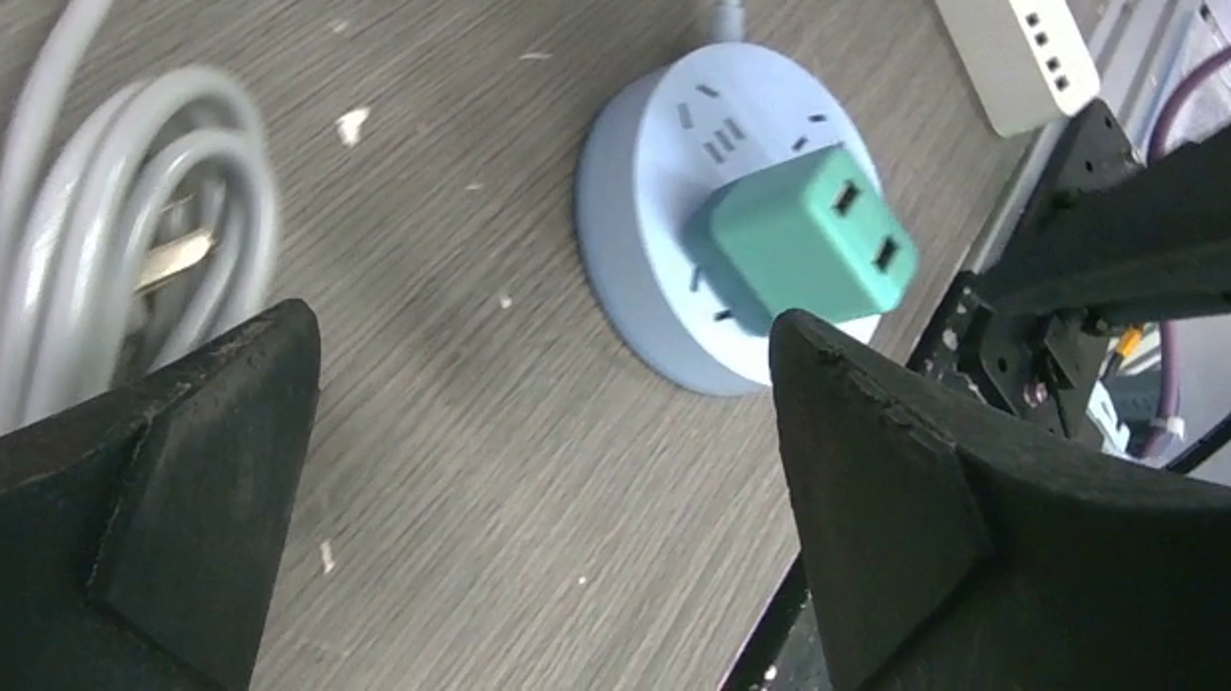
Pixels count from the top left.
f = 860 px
Q: Pushing a blind up over this picture from the bottom, which disappears first: the teal plug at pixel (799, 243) or the round white socket hub?
A: The teal plug.
Q: If each object's y is its pixel distance from the top edge of the image, which is farther from zero, the teal plug or the round white socket hub?
A: The teal plug.
